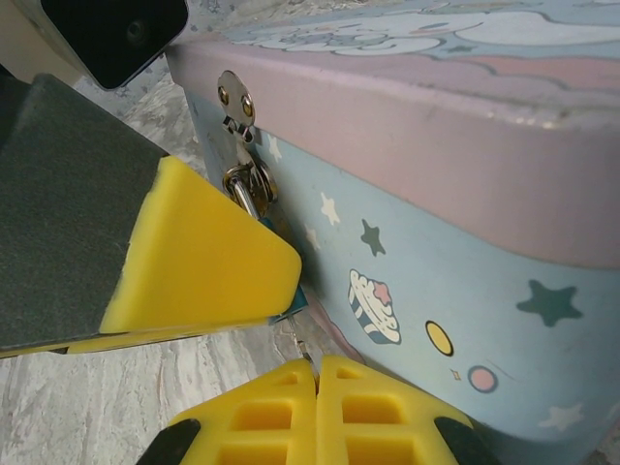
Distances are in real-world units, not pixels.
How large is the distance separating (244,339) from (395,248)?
158 mm

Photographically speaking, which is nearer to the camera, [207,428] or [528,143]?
[528,143]

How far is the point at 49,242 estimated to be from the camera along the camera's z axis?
61mm

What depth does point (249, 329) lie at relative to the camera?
0.679 feet

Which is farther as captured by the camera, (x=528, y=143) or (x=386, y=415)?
(x=386, y=415)

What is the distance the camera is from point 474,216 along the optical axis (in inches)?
1.82

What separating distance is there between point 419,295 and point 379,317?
1.8cm

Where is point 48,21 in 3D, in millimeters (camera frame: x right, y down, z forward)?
(-65, -52, 92)

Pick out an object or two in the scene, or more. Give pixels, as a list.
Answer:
- key [302,344]

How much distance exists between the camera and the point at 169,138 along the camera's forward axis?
441 millimetres

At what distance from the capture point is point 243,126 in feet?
0.313

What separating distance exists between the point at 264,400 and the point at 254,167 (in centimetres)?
5.7

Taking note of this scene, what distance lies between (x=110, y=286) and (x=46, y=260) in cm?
1.1

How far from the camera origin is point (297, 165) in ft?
0.273

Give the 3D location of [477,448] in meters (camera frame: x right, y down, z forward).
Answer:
(0.024, 0.032, 0.055)

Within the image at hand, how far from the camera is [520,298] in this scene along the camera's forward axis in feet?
0.161

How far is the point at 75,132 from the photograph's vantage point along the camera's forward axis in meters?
0.063

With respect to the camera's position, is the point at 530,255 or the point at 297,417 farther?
the point at 297,417
